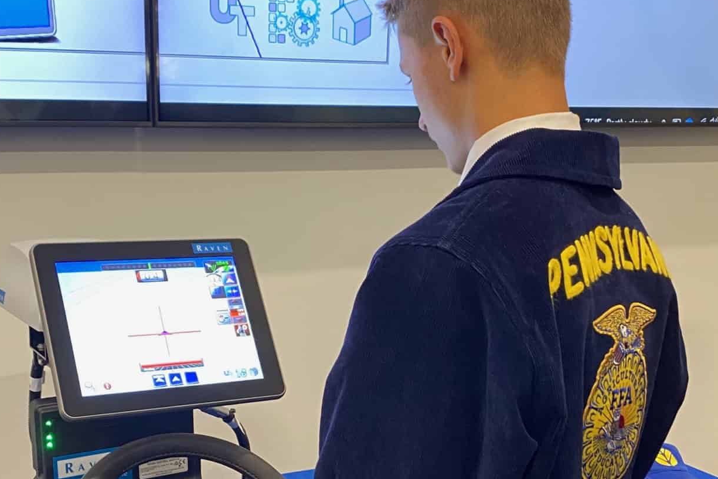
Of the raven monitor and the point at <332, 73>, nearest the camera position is the raven monitor.
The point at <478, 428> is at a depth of 116 centimetres.
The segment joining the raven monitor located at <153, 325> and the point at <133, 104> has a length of 49 centimetres.
